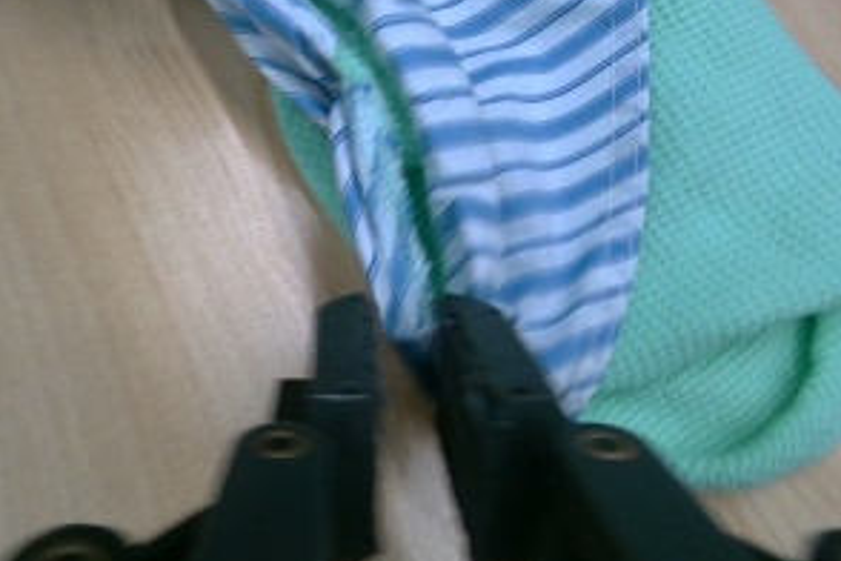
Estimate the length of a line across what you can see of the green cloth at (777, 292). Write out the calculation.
Actual span ≈ 9.1 cm
Endpoints: (750, 481), (811, 64)
Span in pixels = √((811 − 750)² + (481 − 64)²) = 421 px
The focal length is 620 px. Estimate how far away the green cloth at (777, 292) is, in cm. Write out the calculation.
Depth = focal length × actual span / span in pixels = 620 × 9.1 / 421 = 13.4 cm
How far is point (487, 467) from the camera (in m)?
0.074
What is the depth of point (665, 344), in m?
0.113
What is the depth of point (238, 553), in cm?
5.4
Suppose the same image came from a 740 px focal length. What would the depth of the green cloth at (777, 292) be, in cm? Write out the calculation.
Depth = focal length × actual span / span in pixels = 740 × 9.1 / 421 = 16.0 cm
